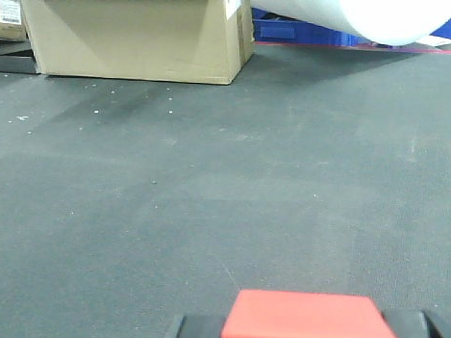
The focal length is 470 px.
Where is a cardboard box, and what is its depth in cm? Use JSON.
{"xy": [176, 40], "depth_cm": 99.3}
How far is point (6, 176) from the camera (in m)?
0.707
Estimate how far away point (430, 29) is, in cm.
113.7
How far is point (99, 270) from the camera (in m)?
0.525
